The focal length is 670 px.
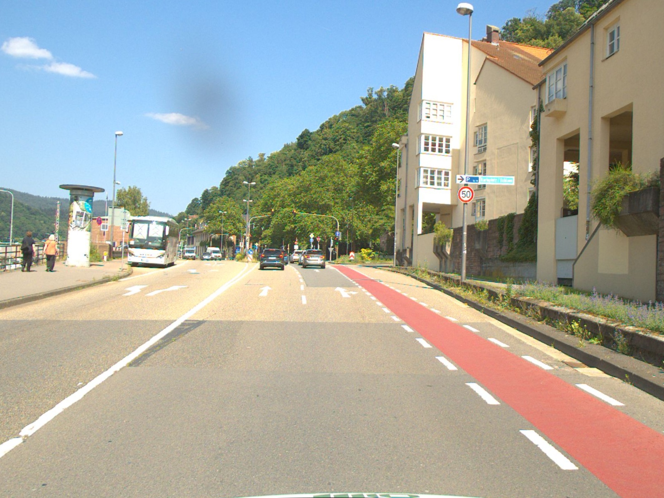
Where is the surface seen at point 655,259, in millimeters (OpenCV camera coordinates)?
(8779, 282, 18203)

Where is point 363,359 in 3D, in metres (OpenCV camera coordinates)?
(0.44, 1.48, 9.45)

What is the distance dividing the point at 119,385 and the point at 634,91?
19501 millimetres

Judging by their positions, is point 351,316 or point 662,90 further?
point 662,90

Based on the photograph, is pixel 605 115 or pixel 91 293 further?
pixel 605 115

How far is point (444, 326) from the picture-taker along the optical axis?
43.1 feet

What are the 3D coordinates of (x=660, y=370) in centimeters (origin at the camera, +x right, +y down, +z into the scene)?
(381, 134, 777)

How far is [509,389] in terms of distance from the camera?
7473 mm

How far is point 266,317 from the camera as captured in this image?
14806mm

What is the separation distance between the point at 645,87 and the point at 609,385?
1593 centimetres

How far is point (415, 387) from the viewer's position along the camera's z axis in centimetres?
743

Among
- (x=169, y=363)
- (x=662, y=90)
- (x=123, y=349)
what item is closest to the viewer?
(x=169, y=363)

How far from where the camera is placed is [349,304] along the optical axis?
18.2m

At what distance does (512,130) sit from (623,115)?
2340 cm

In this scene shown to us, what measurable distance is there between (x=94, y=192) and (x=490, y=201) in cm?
2815

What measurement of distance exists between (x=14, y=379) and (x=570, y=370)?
265 inches

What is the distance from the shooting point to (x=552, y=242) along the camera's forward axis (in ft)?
90.7

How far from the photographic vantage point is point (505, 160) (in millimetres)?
48547

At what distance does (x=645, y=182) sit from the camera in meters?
18.3

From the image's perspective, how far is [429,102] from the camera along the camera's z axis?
56183 millimetres

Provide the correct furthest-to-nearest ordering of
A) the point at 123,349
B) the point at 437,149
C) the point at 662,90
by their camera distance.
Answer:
the point at 437,149
the point at 662,90
the point at 123,349

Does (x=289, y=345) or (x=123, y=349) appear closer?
(x=123, y=349)

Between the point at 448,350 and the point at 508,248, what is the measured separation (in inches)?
1019
